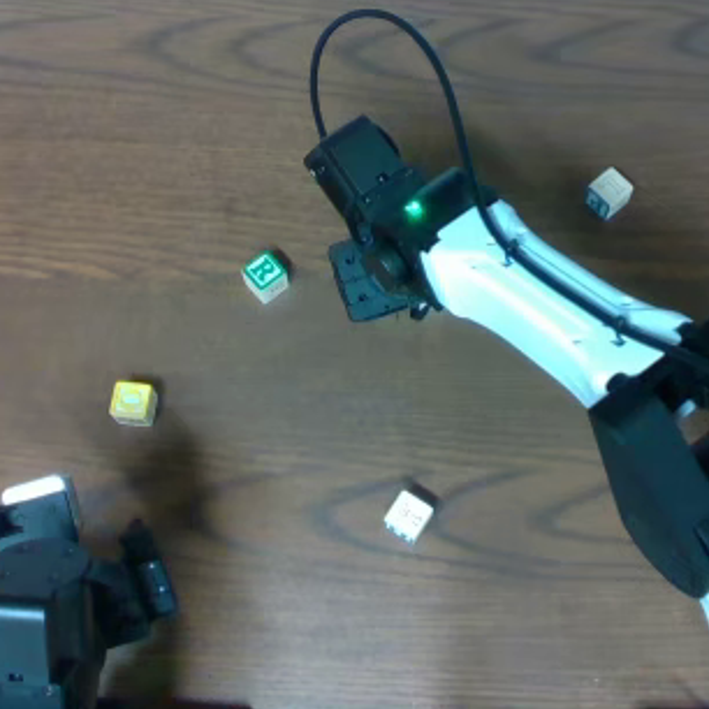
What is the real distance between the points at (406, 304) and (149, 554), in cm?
27.2
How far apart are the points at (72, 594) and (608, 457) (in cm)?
31.1
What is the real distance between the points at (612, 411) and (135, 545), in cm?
38.6
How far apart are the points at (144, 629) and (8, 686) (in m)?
0.149
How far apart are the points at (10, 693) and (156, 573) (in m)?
0.161
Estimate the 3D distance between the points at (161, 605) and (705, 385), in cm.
42.1
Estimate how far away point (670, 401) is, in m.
0.538
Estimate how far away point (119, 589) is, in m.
0.717
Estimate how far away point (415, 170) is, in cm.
72.1
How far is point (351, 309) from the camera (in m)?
0.832
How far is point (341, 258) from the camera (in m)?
0.833
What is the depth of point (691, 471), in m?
0.508
